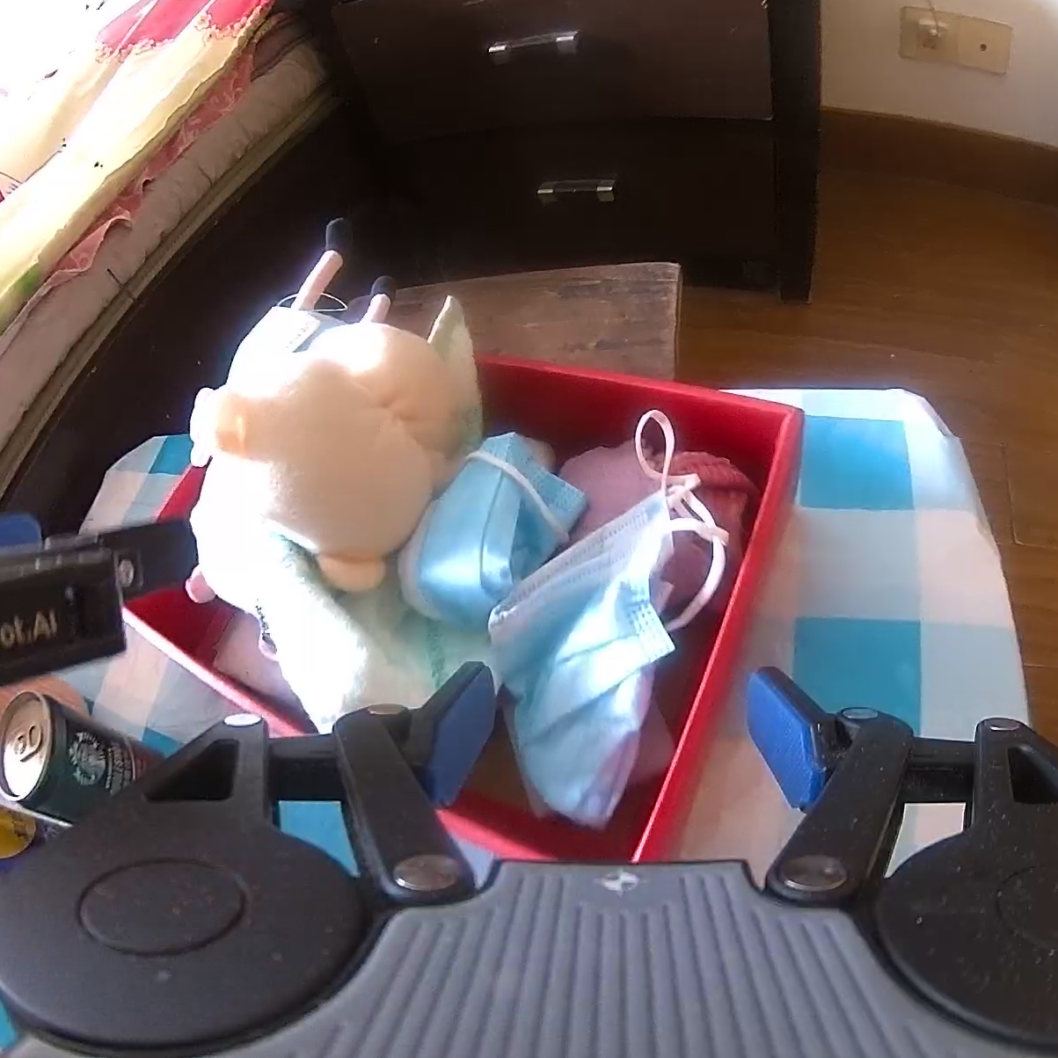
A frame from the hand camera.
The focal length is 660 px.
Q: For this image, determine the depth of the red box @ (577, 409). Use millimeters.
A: Around 289 mm
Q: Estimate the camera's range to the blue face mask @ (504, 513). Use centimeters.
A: Around 22.8 cm
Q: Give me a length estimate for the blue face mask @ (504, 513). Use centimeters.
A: Around 7.3 cm
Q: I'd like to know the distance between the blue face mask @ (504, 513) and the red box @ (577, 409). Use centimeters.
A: Around 8.1 cm
